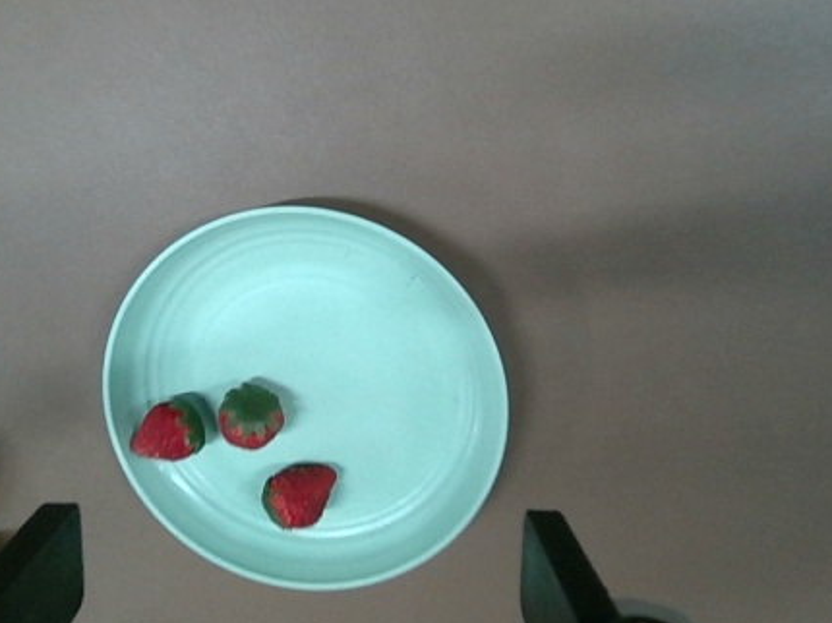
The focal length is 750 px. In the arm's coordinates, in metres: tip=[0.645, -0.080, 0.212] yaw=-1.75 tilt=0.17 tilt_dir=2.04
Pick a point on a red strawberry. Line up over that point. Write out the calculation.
Red strawberry: pixel (295, 492)
Going straight down, the gripper lands at: (386, 315)
Error right in the picture ~ -0.044 m
Error up in the picture ~ -0.086 m
Picture right, in the arm's axes = (cos(yaw), sin(yaw)) = (cos(-1.75), sin(-1.75)) = (-0.178, -0.984)
Picture up, in the arm's axes = (-sin(yaw), cos(yaw)) = (0.984, -0.178)
Move = error right * picture right + error up * picture up = -0.044 * (-0.178, -0.984) + (-0.086) * (0.984, -0.178) = (-0.077, 0.059) m
Target = tip + move = (0.645, -0.080) + (-0.077, 0.059) = (0.568, -0.021) m
Distance to move = sqrt((-0.077)**2 + 0.059**2) = 0.097 m
Lined up already (within 0.02 m)? 0.097 >= 0.02, so no
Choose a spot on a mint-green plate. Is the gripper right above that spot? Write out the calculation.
Mint-green plate: pixel (312, 300)
Going straight down, the gripper lands at: (386, 315)
Error right in the picture ~ -0.036 m
Error up in the picture ~ 0.008 m
Picture right, in the arm's axes = (cos(yaw), sin(yaw)) = (cos(-1.75), sin(-1.75)) = (-0.178, -0.984)
Picture up, in the arm's axes = (-sin(yaw), cos(yaw)) = (0.984, -0.178)
Move = error right * picture right + error up * picture up = -0.036 * (-0.178, -0.984) + 0.008 * (0.984, -0.178) = (0.014, 0.034) m
Target = tip + move = (0.645, -0.080) + (0.014, 0.034) = (0.659, -0.046) m
Distance to move = sqrt(0.014**2 + 0.034**2) = 0.037 m
Lined up (within 0.02 m)? 0.037 >= 0.02, so no
